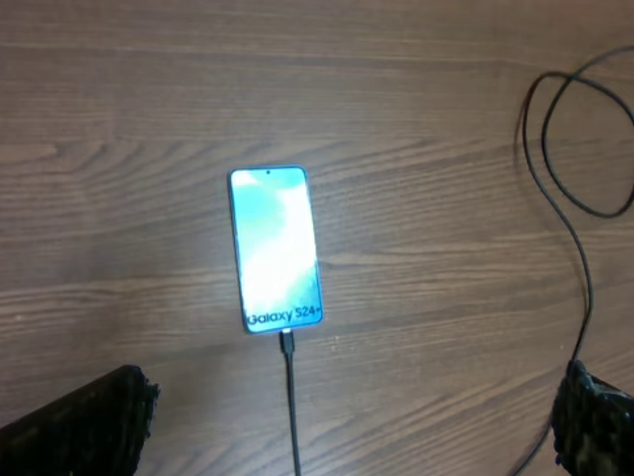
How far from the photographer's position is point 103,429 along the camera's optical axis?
84mm

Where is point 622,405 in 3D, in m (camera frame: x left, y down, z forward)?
(-0.055, 0.030, 0.071)

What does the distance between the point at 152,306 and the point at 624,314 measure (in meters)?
0.57

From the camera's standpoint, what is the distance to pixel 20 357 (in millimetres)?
373

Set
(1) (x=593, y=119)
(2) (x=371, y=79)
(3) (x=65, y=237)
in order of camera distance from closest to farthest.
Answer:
(3) (x=65, y=237) < (2) (x=371, y=79) < (1) (x=593, y=119)

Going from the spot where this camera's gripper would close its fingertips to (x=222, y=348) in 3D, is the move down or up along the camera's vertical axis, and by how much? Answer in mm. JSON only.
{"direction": "down", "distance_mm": 68}

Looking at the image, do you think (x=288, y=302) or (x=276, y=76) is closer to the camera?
(x=288, y=302)

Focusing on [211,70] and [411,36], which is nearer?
[211,70]

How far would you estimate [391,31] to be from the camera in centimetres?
48.5

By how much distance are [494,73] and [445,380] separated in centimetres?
37.3

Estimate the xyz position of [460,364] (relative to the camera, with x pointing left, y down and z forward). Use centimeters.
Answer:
(-16.0, 14.0, 46.2)

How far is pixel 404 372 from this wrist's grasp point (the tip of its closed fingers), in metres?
0.38

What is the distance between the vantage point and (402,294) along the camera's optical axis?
0.46 m

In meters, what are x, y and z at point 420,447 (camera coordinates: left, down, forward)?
(-0.110, 0.222, 0.443)

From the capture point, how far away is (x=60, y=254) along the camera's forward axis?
15.20 inches

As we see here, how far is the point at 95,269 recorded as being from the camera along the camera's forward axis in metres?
0.39

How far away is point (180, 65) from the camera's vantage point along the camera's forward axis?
1.396 ft

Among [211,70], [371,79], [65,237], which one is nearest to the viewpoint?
[65,237]

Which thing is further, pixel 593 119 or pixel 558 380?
pixel 593 119

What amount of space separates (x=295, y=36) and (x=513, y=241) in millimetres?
339

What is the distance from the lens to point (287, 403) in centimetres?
41.6

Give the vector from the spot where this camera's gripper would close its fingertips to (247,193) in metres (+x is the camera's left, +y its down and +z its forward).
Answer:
(0.073, -0.076, 0.323)

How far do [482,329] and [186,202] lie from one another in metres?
0.34

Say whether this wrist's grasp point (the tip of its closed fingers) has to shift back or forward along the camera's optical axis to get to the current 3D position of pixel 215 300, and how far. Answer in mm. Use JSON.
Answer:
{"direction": "forward", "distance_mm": 316}

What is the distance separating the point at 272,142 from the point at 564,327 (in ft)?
1.34

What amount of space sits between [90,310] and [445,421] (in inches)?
14.39

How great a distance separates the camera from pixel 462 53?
50.5 cm
